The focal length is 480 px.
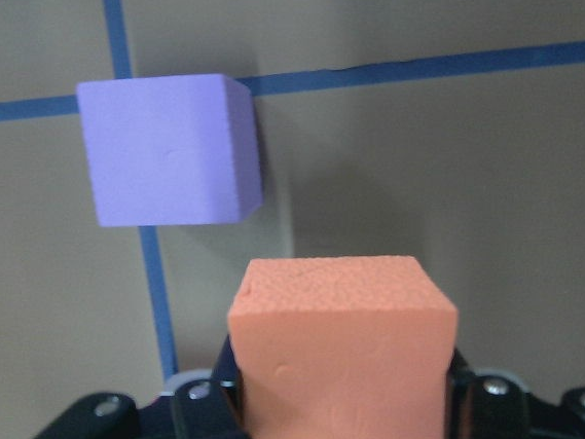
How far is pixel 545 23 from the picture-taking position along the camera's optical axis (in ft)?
0.735

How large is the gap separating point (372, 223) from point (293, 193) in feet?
0.145

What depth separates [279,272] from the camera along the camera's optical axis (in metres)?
0.152

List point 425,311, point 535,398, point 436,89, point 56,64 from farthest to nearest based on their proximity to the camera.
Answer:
point 56,64 → point 436,89 → point 425,311 → point 535,398

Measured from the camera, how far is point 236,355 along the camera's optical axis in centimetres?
12.8

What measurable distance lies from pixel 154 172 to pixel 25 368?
0.585 ft

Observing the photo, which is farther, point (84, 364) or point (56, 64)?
point (84, 364)

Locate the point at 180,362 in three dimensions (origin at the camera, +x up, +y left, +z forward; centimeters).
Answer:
(-8.2, 6.4, 27.6)

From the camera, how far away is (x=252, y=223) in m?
0.257

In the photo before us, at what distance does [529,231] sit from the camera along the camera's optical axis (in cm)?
24.1

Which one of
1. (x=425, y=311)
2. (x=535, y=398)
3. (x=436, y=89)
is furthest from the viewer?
(x=436, y=89)

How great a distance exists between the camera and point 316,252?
0.256 m

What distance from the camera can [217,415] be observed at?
0.099 metres

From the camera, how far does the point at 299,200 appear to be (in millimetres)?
252

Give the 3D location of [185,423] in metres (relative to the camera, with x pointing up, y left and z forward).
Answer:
(-0.041, 0.021, 0.096)

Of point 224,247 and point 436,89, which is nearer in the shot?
point 436,89

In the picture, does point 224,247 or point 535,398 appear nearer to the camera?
point 535,398

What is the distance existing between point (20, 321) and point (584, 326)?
314mm

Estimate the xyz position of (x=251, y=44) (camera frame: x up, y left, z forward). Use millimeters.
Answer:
(87, 21, 242)

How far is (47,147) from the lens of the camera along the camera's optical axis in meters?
0.265

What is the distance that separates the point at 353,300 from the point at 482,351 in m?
0.157

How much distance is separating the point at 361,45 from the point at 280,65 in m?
0.041

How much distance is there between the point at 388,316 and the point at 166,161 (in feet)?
0.372
